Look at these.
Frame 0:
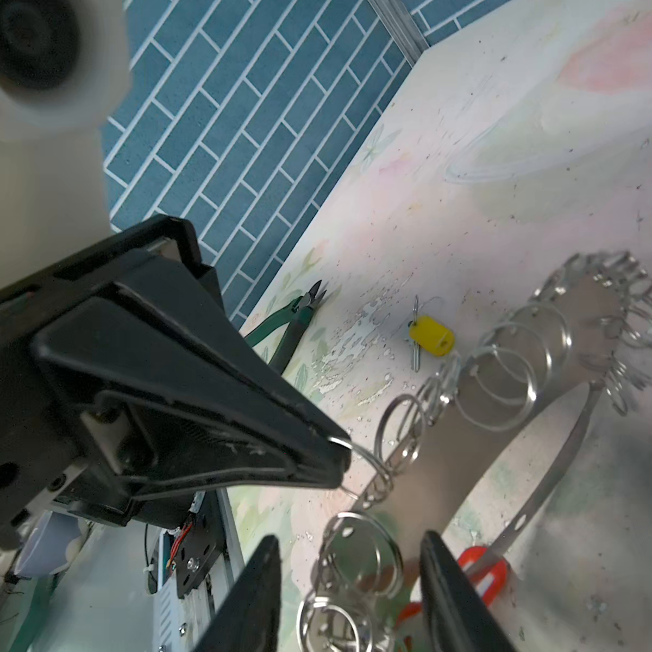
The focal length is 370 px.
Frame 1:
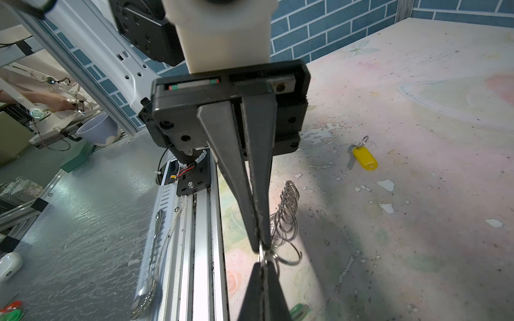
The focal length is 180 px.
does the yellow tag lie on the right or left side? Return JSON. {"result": "right"}
